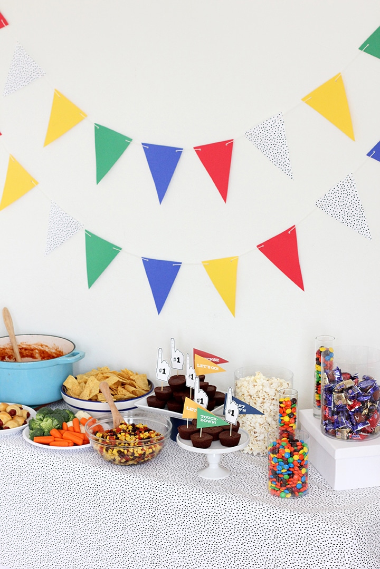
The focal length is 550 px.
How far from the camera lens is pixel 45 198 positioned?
183 cm

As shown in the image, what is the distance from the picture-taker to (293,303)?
5.19 ft

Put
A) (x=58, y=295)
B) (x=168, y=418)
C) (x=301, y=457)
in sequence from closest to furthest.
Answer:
(x=301, y=457) → (x=168, y=418) → (x=58, y=295)

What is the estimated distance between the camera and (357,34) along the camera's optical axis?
141 cm

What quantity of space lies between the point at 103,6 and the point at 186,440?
1278 mm

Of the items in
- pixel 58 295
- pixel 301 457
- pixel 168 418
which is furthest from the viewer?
pixel 58 295

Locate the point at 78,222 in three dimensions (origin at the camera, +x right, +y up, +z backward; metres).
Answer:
(-0.36, 0.20, -1.80)

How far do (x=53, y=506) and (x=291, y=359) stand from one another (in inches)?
29.9

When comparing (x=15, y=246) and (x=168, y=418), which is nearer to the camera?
(x=168, y=418)

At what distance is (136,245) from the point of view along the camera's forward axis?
174 cm

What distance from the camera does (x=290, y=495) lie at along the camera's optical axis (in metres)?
1.26

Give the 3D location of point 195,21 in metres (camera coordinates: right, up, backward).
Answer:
(0.02, 0.74, -1.56)

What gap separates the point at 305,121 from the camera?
1491mm

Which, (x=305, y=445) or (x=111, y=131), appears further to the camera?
(x=111, y=131)

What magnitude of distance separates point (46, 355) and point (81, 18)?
108 centimetres

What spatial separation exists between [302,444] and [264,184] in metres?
0.71

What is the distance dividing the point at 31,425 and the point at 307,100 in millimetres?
1166

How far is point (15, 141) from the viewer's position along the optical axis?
72.3 inches

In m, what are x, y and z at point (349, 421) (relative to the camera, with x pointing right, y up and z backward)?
(0.37, -0.32, -1.30)

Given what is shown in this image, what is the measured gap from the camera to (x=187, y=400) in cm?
135

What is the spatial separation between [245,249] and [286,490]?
2.19ft

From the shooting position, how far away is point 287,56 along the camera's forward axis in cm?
148

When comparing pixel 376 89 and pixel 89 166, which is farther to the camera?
pixel 89 166
